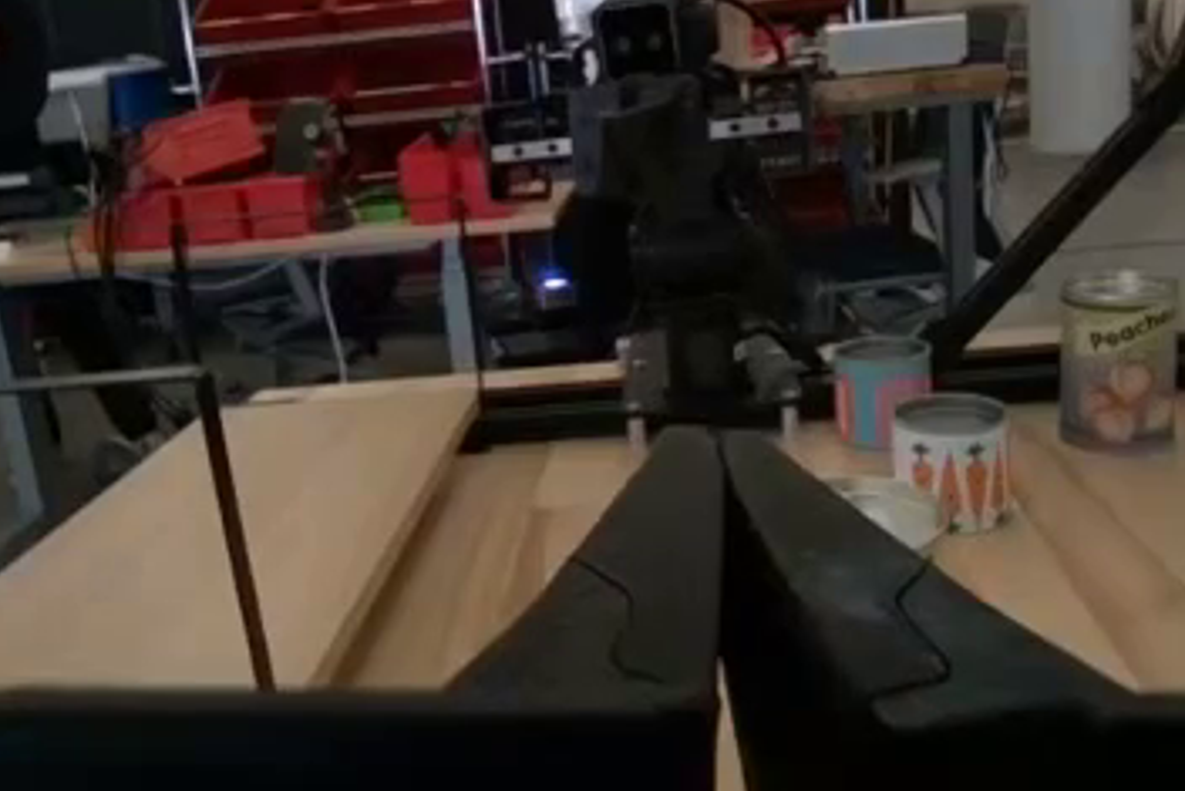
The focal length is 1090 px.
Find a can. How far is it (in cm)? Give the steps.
Pixel: (1115, 307)
Endpoints: (1119, 270), (1119, 449)
Apparent span = 449 − 270 = 179 px
Real span ≈ 11.0 cm
Distance = focal length × real span / apparent span = 1090 × 11.0 / 179 = 67.0 cm
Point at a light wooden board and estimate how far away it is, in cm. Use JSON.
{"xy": [106, 614], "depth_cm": 48.7}
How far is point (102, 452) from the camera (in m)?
3.146
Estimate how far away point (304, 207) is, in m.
2.585
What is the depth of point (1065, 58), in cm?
426.3
